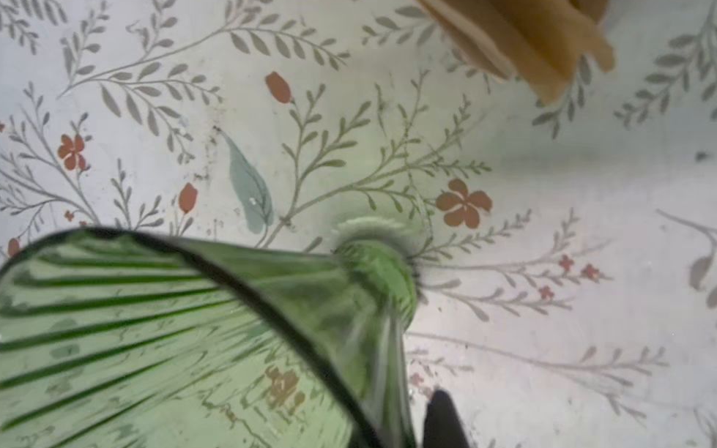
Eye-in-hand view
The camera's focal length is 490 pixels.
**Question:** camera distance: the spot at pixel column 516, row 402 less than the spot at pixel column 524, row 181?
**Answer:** No.

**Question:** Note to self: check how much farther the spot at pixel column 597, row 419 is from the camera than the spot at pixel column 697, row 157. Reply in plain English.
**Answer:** The front-to-back separation from the spot at pixel column 697, row 157 back to the spot at pixel column 597, row 419 is 3.3 centimetres.

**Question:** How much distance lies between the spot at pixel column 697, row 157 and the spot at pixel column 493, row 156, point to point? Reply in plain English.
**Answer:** Between the spot at pixel column 697, row 157 and the spot at pixel column 493, row 156, the distance is 5.1 centimetres.

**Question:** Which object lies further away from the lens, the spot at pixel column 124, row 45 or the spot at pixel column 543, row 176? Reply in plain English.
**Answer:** Of the two, the spot at pixel column 124, row 45 and the spot at pixel column 543, row 176, the farther is the spot at pixel column 124, row 45.

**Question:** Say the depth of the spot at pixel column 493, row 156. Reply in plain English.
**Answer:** From where the picture was taken, the spot at pixel column 493, row 156 is about 13.2 centimetres away.

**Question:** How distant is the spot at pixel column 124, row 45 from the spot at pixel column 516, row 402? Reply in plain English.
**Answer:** Measured in 3D, the distance from the spot at pixel column 516, row 402 to the spot at pixel column 124, row 45 is 16.2 centimetres.

